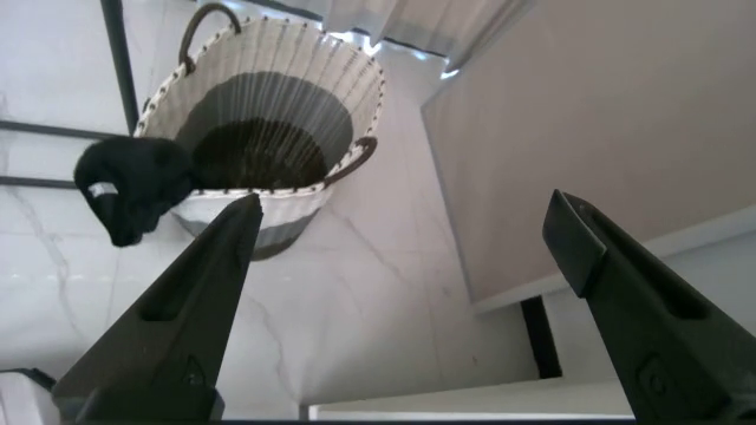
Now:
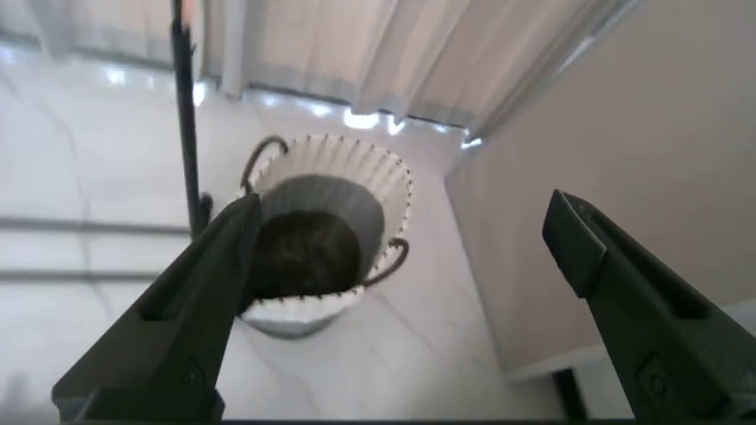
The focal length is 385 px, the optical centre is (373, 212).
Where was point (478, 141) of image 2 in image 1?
[459, 70]
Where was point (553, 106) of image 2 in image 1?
[543, 21]
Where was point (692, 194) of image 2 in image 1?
[688, 105]
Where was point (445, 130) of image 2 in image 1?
[425, 58]
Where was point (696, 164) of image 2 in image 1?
[696, 72]
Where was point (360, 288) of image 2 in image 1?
[320, 185]
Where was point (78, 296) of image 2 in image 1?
out of view
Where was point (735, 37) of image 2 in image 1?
out of view
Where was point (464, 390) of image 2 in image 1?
[432, 320]
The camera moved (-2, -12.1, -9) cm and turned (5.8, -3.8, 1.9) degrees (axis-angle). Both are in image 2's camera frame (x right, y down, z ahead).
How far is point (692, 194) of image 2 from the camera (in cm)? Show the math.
Same point in image 1: (688, 105)
Lens distortion: too large to triangulate
Depth by eye ≈ 82.3 cm
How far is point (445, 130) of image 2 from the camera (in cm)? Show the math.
Same point in image 1: (425, 58)
Lens distortion: small
Corrected for the turn = (425, 58) rotated by (-5.8, 3.8, -1.9) degrees = (445, 98)
Shift in y = 98 − 130 = -32 px
Pixels from centre = 98 − 212 = -114 px
Depth = (focal length × move down − pixels from centre × move ahead) / shift = (385 × (-12.1) − (-114) × (-9)) / (-32) = (-4658.5 − 1026) / (-32) = -5684.5 / (-32) = 177.6 cm
